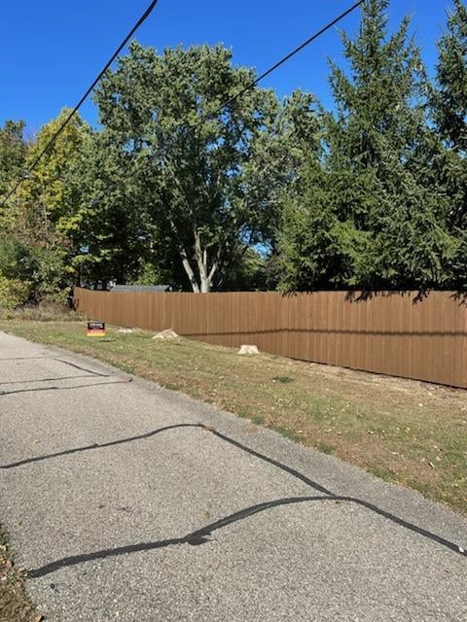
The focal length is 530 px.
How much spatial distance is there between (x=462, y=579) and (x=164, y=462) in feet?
8.69

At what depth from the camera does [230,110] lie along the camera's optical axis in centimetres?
2983

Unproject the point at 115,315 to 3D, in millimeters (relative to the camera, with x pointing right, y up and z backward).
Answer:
(-5669, -210, -25469)

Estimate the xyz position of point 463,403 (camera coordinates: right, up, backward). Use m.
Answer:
(4.00, -1.62, -9.23)

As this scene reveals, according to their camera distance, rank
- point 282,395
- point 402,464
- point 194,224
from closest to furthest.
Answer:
point 402,464 < point 282,395 < point 194,224

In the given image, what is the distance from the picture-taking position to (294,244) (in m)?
15.5

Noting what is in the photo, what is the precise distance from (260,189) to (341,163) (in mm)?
15665

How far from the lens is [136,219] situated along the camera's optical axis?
110 feet

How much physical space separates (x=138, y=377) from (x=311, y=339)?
6673 mm

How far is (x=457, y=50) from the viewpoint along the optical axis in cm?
1191

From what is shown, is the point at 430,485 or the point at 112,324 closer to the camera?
the point at 430,485

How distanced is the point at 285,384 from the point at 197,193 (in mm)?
22833

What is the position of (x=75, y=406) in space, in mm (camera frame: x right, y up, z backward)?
(-2067, -1253, -6941)

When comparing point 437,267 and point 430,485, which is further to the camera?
point 437,267

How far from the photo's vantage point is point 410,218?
11.9m

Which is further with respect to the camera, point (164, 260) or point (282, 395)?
point (164, 260)

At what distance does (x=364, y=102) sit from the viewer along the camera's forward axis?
14273mm

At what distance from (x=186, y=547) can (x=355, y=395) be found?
632 centimetres

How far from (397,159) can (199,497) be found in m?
10.8

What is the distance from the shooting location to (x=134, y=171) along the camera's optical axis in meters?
29.1

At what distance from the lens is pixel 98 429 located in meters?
5.86

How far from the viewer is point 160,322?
22000mm

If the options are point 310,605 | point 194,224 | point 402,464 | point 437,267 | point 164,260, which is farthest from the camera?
point 164,260
